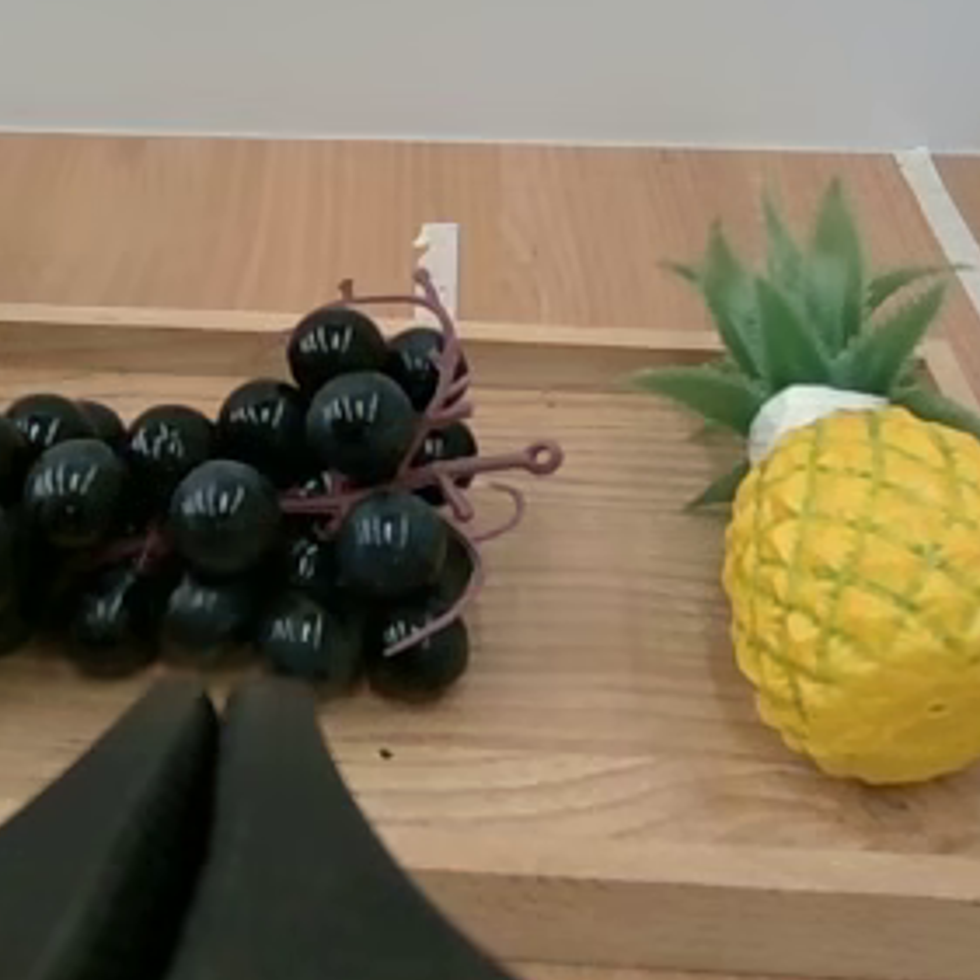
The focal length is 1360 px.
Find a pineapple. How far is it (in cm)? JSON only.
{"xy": [901, 587], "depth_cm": 22.0}
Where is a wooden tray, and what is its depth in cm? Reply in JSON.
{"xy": [598, 807], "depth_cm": 24.8}
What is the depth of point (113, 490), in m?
0.254
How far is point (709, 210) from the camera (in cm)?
44.3
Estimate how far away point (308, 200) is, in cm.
44.9
